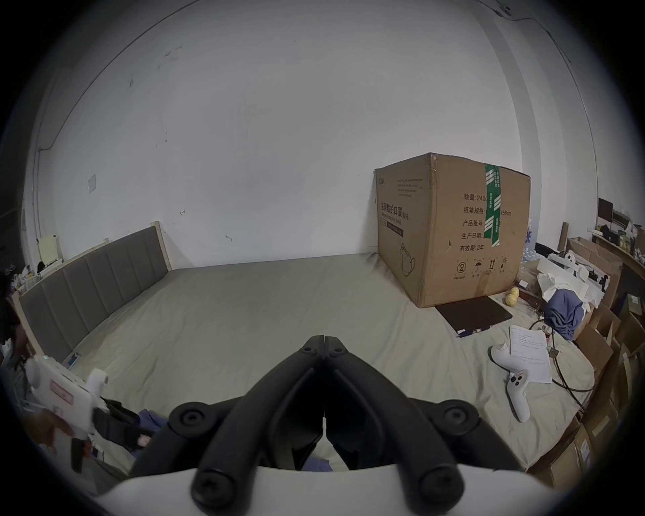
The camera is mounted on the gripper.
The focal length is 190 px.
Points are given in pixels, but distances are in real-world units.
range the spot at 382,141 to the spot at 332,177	36.9 cm
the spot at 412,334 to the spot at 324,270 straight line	56.1 cm
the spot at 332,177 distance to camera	101.6 cm
